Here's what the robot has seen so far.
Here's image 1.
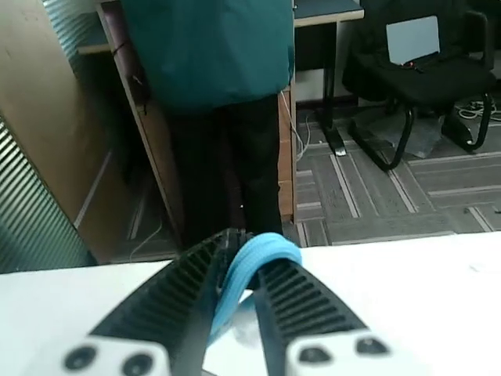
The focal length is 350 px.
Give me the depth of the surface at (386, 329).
413 mm
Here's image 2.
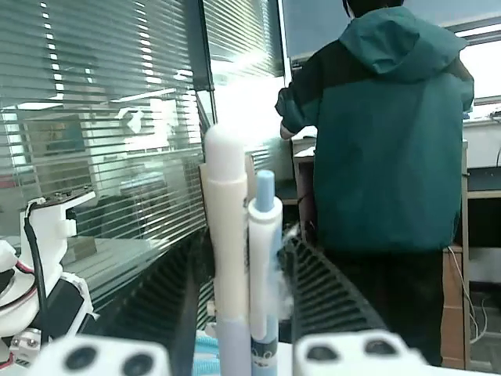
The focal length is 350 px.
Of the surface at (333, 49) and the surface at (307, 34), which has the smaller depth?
The surface at (333, 49)
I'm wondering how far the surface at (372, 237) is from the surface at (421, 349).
440 mm
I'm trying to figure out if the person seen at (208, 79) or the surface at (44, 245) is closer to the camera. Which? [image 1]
The person seen at (208, 79)
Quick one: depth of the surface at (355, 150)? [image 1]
2135 mm
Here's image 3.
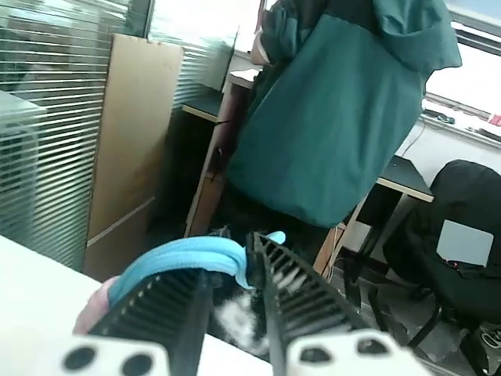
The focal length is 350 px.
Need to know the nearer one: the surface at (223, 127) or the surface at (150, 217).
The surface at (223, 127)
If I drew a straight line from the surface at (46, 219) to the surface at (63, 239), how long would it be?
133 mm
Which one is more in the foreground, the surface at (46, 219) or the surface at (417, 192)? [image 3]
The surface at (46, 219)
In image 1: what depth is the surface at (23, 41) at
1142 mm
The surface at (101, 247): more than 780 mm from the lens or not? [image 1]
Yes
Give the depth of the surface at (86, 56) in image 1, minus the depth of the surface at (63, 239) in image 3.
435 mm
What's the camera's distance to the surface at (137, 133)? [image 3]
1314 mm
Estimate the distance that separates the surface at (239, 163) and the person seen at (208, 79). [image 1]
338 mm
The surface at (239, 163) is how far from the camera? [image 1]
1194 mm
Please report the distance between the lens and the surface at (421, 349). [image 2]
1177 mm
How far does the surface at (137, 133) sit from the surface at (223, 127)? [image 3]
337 mm
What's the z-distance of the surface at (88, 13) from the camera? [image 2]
938 mm
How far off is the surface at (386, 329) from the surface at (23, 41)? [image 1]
1335 mm
